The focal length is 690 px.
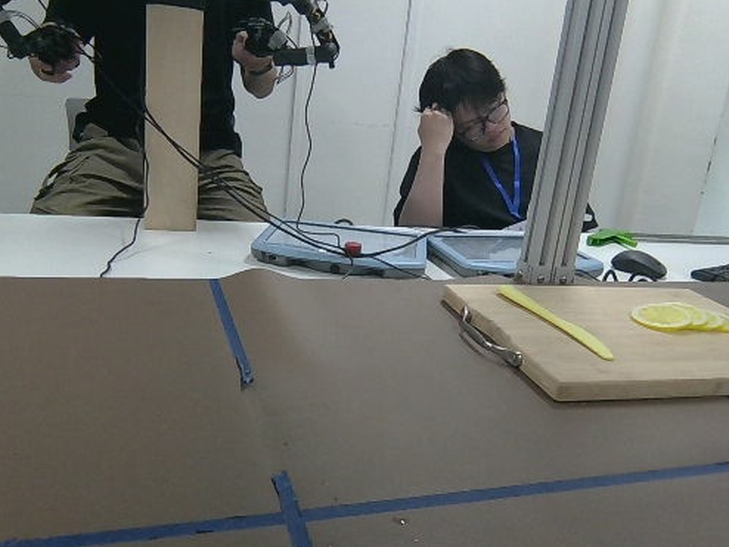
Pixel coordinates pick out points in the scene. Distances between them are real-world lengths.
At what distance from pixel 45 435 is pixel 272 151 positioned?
229.5 centimetres

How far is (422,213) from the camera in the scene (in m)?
1.697

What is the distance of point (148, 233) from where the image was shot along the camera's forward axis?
4.142 feet

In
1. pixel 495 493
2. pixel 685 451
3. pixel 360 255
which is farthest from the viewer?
pixel 360 255

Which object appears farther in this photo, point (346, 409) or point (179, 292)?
point (179, 292)

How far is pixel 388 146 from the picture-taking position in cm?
277.4

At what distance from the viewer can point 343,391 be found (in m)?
0.514

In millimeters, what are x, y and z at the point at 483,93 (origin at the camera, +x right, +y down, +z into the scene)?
(293, -444, 1691)

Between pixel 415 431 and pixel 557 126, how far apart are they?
0.444 m

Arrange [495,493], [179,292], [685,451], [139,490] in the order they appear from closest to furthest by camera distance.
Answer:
[139,490], [495,493], [685,451], [179,292]

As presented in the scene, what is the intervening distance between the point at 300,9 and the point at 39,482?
1.101 m

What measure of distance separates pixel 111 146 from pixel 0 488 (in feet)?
4.329

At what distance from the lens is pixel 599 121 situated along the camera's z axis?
30.74 inches

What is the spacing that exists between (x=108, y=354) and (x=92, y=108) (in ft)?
4.183

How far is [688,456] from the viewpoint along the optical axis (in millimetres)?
473

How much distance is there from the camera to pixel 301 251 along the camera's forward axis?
1.146 metres

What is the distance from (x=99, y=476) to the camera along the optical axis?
1.258 feet

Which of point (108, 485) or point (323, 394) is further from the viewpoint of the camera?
point (323, 394)

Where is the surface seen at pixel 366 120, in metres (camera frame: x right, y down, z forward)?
(0.009, -0.606, 2.712)

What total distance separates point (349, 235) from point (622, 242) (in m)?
0.716

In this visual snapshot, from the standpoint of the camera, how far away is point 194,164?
120.4 cm

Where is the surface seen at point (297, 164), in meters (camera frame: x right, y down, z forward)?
(-0.261, -0.425, 2.676)
